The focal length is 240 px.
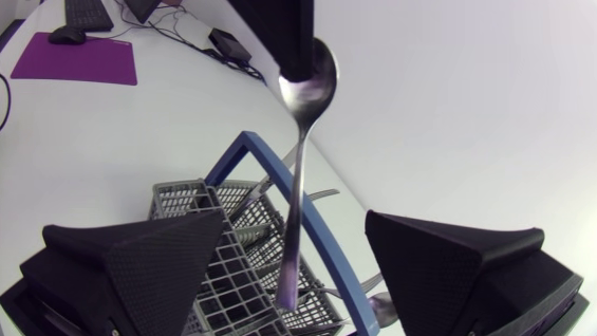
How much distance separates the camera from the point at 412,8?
0.587 metres

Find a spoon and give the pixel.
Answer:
(305, 135)

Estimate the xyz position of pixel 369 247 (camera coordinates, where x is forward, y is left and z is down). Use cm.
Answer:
(60.1, -18.9, 21.6)

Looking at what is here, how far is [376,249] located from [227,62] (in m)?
0.945

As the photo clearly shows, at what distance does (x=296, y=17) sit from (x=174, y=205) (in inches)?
8.50

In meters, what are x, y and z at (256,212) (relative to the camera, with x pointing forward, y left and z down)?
(0.318, 0.057, 0.061)

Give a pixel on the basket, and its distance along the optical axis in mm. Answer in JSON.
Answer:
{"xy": [232, 283], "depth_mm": 196}

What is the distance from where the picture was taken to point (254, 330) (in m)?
0.171

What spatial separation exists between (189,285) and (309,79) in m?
0.101

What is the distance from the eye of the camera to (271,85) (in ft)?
3.134

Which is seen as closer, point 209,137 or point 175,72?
point 209,137

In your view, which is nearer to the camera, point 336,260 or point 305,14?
point 305,14

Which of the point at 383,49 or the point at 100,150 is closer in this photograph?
the point at 100,150

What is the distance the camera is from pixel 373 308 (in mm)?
230

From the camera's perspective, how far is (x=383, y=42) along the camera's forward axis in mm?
667

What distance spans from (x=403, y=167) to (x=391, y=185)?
66mm

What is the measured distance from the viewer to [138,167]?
1.104 ft

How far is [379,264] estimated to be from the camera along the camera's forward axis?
8.9 centimetres

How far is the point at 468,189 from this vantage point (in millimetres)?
554
